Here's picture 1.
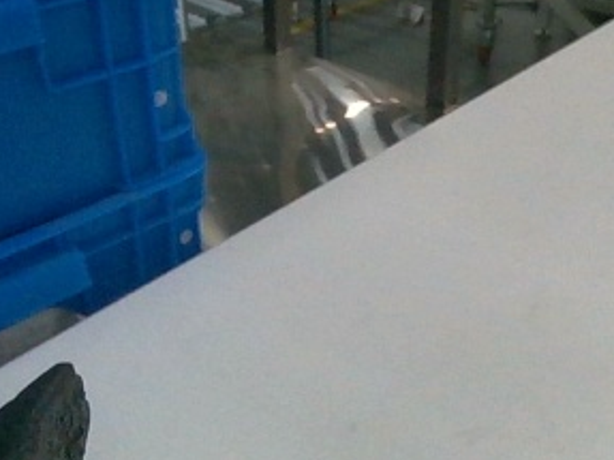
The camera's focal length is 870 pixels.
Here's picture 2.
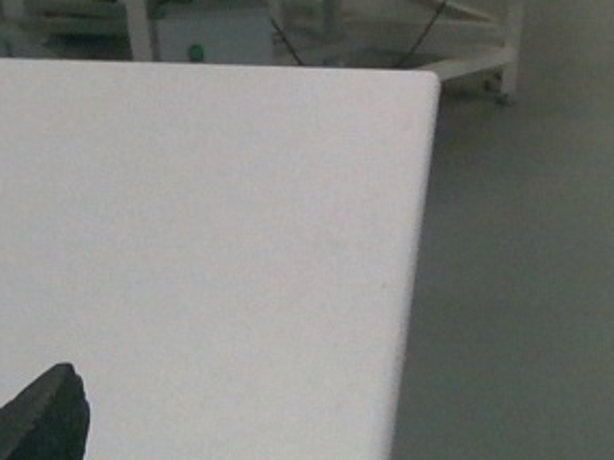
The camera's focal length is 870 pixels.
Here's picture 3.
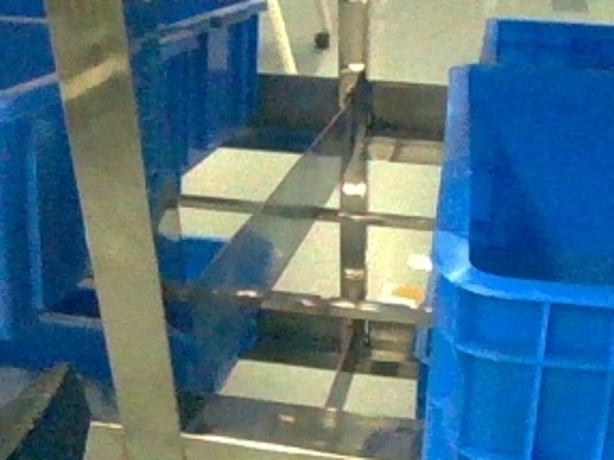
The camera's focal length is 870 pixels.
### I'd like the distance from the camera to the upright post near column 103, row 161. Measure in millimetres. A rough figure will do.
419mm.

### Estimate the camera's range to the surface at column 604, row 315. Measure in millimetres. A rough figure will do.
Depth: 295mm.

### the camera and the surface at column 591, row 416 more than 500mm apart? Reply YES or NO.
NO

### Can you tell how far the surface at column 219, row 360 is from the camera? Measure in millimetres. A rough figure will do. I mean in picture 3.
The camera is 593mm from the surface at column 219, row 360.

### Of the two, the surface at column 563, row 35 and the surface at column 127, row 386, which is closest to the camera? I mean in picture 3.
The surface at column 127, row 386 is closer.

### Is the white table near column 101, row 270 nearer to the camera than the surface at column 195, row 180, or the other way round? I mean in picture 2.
The white table near column 101, row 270 is closest.

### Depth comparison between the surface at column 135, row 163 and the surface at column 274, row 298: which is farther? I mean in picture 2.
The surface at column 135, row 163, it's more distant.

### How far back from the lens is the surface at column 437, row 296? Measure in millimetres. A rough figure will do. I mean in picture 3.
328mm from the camera.

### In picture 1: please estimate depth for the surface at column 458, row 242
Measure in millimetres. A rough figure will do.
587mm, roughly.

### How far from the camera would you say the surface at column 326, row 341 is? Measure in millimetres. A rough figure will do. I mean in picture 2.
507mm.

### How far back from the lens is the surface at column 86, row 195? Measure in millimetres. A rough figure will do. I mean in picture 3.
Close to 431mm.

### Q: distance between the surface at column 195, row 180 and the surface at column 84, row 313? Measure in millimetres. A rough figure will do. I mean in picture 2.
Around 175mm, point to point.

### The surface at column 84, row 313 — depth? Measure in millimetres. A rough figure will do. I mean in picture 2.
Around 544mm.

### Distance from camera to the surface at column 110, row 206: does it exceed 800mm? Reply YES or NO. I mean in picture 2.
NO

